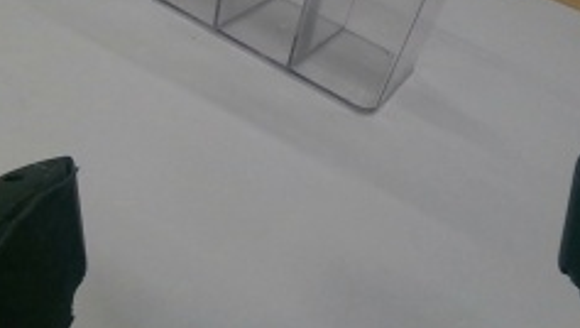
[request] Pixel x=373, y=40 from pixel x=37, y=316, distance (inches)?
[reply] 6.7 in
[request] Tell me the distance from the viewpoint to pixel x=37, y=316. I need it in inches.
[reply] 2.9 in
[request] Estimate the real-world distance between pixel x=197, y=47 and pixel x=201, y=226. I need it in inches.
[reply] 4.0 in
